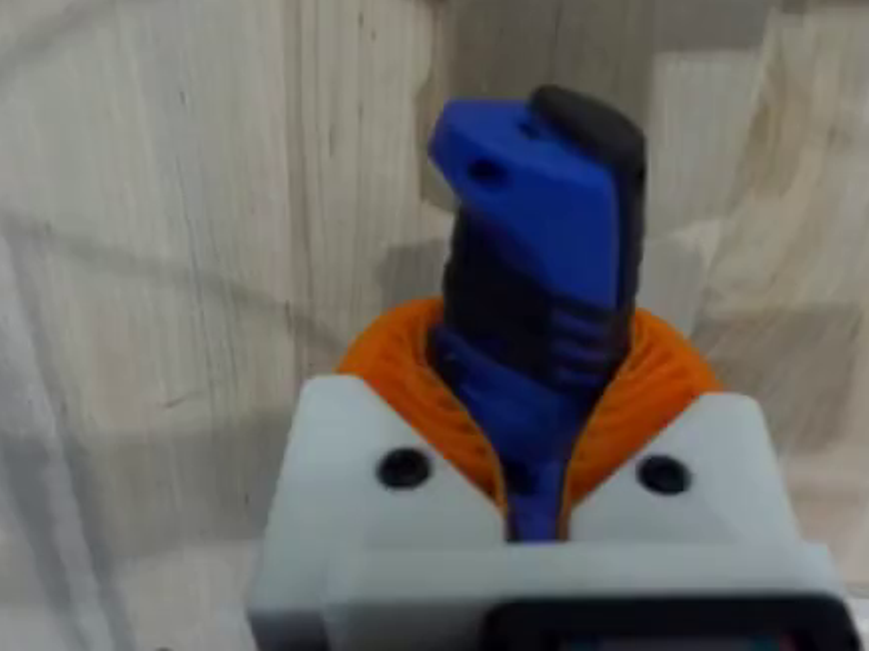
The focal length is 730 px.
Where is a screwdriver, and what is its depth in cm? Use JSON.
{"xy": [538, 232], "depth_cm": 15.5}
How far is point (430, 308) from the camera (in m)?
0.18
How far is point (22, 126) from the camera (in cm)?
21.9
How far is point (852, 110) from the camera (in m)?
0.22
